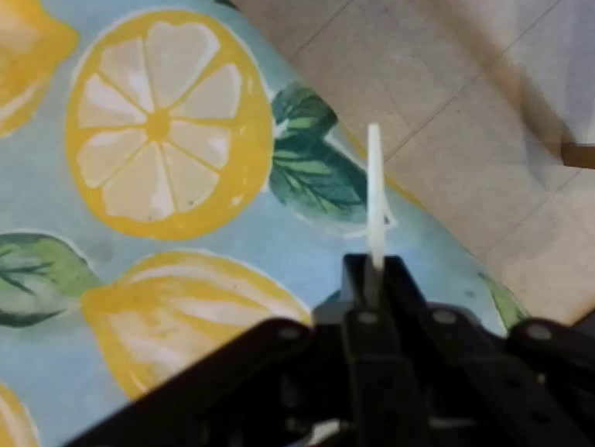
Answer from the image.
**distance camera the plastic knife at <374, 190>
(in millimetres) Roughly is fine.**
161

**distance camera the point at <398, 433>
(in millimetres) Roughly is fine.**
84

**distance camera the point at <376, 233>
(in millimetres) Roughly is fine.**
160

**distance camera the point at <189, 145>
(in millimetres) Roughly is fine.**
195

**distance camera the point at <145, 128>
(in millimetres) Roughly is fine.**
194

